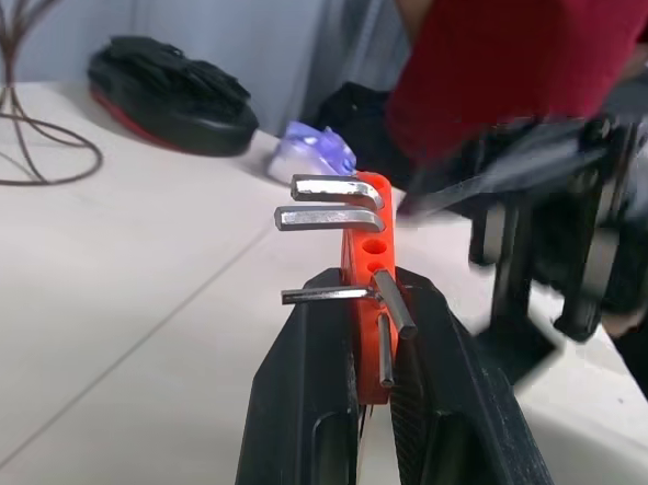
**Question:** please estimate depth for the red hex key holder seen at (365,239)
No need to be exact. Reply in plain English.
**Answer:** The range from the camera to the red hex key holder seen at (365,239) is 9 cm.

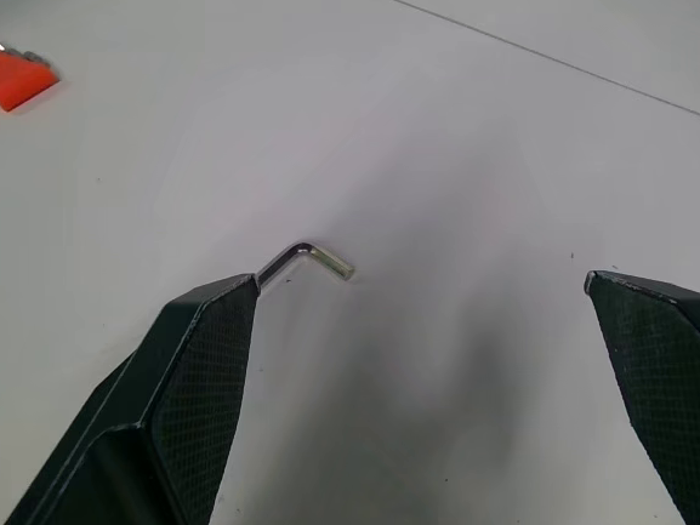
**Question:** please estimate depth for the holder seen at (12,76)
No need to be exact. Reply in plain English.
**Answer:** The range from the camera to the holder seen at (12,76) is 22 cm.

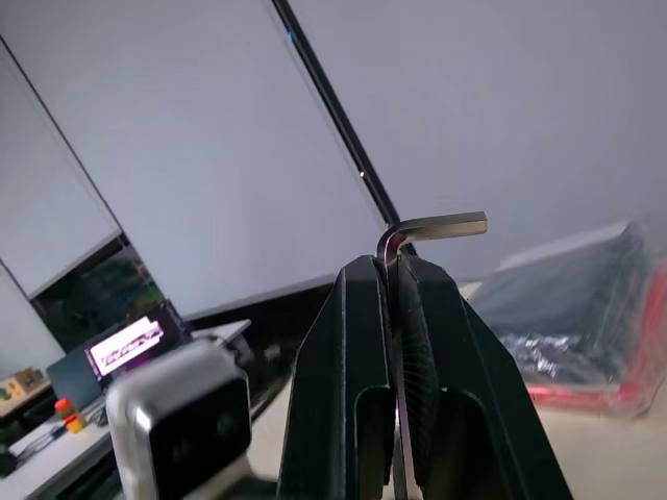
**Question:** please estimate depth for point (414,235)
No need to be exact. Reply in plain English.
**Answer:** The range from the camera to point (414,235) is 10 cm.

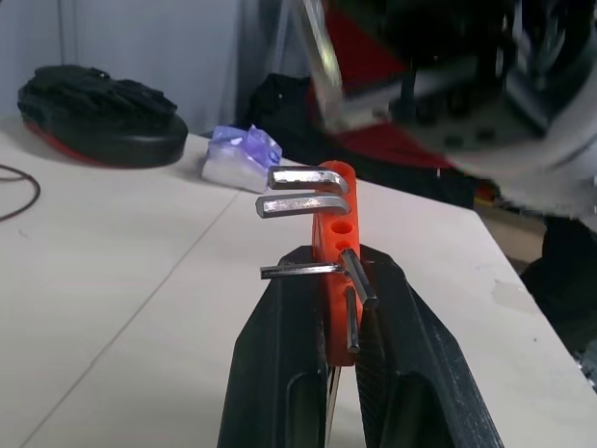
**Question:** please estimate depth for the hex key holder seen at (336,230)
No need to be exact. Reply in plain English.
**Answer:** The range from the camera to the hex key holder seen at (336,230) is 9 cm.

